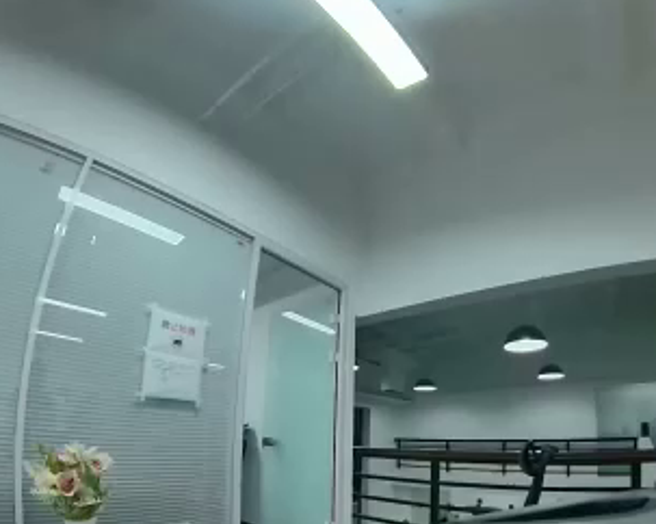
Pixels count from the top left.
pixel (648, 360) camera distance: 381.0 cm
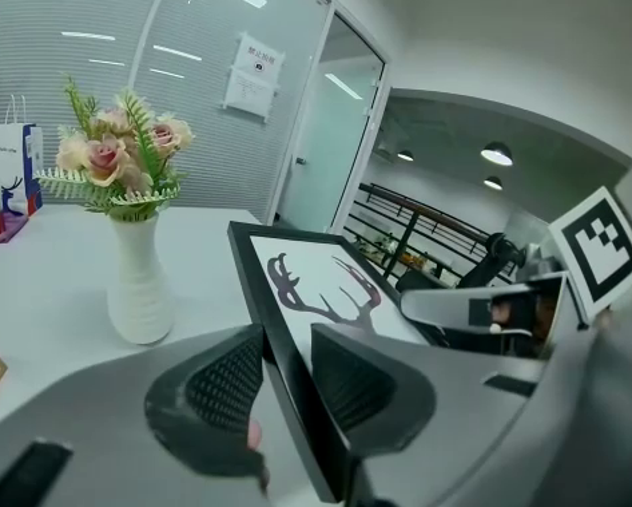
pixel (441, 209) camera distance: 500.1 cm
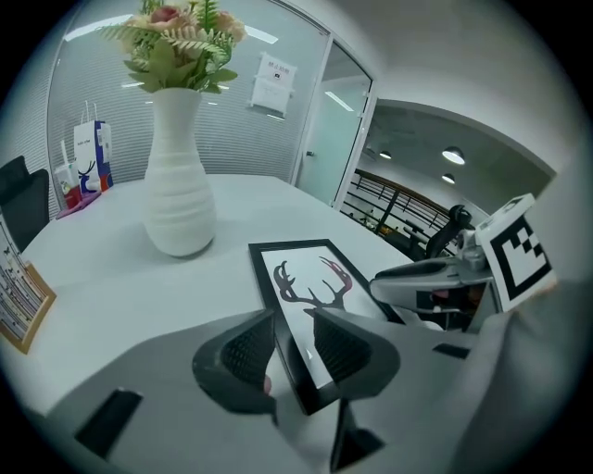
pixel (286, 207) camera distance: 39.3 cm
